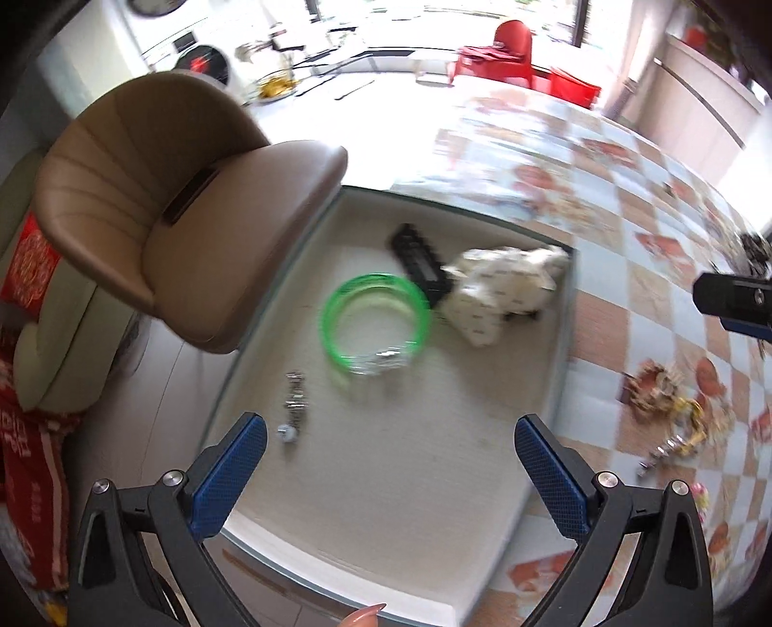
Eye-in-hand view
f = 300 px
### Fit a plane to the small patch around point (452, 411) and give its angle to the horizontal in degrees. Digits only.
1

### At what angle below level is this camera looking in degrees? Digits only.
65

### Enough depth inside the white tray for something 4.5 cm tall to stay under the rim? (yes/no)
No

